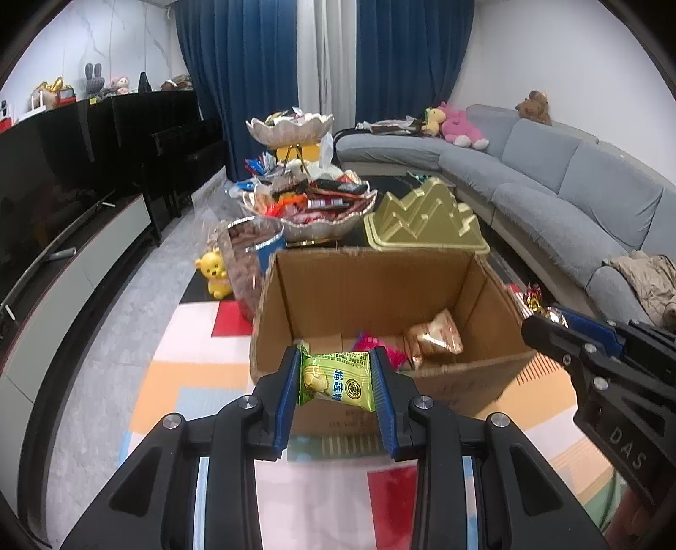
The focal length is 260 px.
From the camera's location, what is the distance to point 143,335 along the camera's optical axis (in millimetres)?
885

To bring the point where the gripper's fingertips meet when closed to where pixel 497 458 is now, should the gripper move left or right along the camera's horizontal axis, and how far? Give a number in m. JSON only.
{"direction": "right", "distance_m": 0.045}

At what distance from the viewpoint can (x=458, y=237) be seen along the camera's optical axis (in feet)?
1.207

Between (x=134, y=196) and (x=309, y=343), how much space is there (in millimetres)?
1573

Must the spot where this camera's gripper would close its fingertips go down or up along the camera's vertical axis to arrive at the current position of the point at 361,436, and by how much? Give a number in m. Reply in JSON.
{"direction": "down", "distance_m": 0.135}

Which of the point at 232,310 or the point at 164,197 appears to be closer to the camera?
the point at 232,310

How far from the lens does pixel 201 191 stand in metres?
0.430

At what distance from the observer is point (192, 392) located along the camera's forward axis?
0.978 ft

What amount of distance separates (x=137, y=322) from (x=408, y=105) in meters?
2.863

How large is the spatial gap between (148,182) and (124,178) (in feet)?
0.621

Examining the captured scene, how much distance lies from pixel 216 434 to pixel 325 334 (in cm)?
29.4

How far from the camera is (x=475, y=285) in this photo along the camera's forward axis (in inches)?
10.87

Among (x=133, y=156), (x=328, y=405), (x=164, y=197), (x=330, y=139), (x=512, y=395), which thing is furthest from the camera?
(x=164, y=197)

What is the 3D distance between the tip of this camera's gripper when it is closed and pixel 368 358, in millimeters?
19

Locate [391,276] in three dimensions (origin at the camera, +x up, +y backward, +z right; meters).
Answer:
(0.013, -0.290, 0.064)

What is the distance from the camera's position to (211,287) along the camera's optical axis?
17.24 inches

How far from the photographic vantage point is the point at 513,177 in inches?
46.03

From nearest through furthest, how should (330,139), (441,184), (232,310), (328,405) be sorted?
(328,405), (441,184), (232,310), (330,139)

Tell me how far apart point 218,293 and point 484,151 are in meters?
2.341

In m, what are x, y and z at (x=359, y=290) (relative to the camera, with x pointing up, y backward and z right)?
(-0.003, -0.303, 0.028)

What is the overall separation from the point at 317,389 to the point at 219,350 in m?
0.304

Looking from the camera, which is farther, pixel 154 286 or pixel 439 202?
pixel 154 286

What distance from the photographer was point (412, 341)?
1.055 ft

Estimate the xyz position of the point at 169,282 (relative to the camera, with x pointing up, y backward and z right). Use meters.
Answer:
(0.027, -1.157, -0.861)

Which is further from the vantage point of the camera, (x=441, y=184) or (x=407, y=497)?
(x=441, y=184)

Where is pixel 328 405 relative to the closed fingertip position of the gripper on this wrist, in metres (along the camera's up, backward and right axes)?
(-0.058, -0.059, -0.005)

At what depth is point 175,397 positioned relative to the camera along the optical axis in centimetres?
29.0
